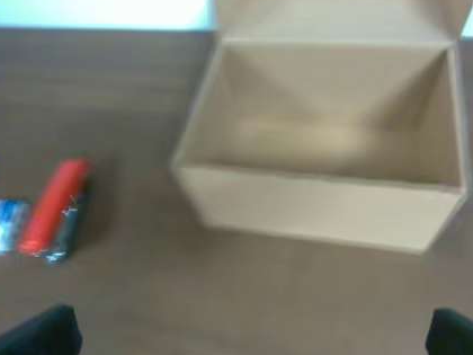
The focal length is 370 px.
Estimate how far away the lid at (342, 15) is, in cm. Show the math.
True size: about 20.6 cm
Endpoints: (215, 15), (467, 15)
Size in pixels = 467 - 215 = 252 px
Depth = focal length * true size / size in pixels = 370 * 20.6 / 252 = 30.2 cm
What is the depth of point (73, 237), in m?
0.358
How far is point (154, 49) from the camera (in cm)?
48.5
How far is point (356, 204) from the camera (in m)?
0.251
